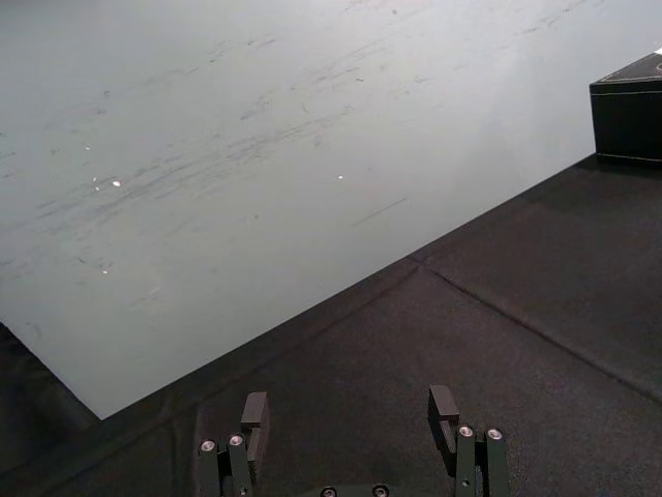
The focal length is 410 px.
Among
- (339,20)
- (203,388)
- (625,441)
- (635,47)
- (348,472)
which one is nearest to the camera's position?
(625,441)

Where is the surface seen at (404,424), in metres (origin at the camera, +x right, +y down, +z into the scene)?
(0.057, 0.142, 0.332)

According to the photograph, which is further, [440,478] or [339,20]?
[339,20]

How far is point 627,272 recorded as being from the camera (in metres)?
0.37

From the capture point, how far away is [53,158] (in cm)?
57.4

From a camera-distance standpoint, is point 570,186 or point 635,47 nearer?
point 570,186

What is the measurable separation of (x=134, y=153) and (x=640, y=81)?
2.167 feet

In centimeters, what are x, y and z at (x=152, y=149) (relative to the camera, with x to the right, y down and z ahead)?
(-26.3, -14.3, 59.0)

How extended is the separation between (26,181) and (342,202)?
464 mm

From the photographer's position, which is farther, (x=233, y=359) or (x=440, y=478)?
(x=233, y=359)

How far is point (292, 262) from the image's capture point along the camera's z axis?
68.8 centimetres

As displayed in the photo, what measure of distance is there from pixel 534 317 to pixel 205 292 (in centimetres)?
49.0

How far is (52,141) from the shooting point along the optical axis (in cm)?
57.0

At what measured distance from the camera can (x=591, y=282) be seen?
1.247 feet

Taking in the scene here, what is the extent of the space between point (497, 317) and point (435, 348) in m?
0.07

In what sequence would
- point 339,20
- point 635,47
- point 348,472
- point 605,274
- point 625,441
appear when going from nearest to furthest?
point 625,441 < point 348,472 < point 605,274 < point 339,20 < point 635,47

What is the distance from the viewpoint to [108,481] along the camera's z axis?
0.42 meters

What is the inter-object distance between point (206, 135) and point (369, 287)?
0.32 meters

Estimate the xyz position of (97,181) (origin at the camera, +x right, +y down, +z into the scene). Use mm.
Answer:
(-343, -97, 589)

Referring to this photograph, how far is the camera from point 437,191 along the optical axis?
726 millimetres

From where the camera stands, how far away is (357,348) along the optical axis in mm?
448

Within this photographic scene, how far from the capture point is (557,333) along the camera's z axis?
34.4 cm

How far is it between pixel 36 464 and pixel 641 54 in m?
1.16
